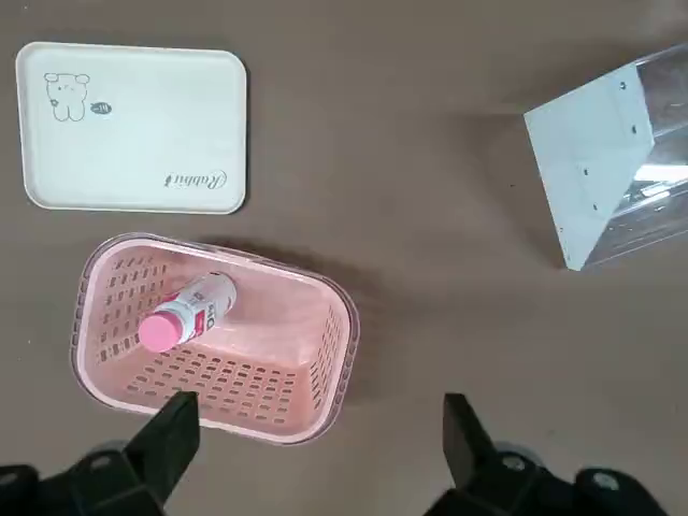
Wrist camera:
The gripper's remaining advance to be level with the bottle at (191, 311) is 28.5 cm.
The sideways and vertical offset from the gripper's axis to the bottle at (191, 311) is 16.1 cm to the left and 3.7 cm down.
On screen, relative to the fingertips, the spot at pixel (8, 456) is lower.
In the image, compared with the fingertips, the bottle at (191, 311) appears higher.
